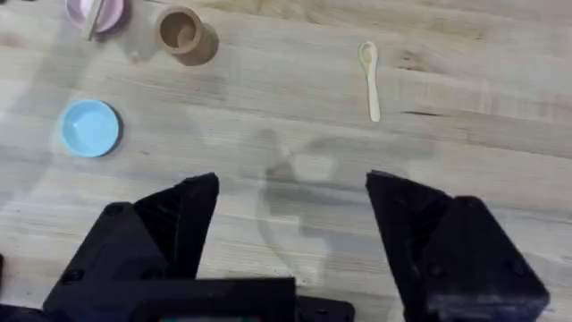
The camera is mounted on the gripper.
gripper aperture needed for the blue plate located at (90,127)?
approx. 8.4 cm
What's the length of the vector from the blue plate located at (90,127) to the container located at (183,35)?
approx. 18.1 cm
Estimate, in the real 3D scene, the distance from the spoon located at (371,79) to the pink plate located at (109,13).
approx. 37.0 cm
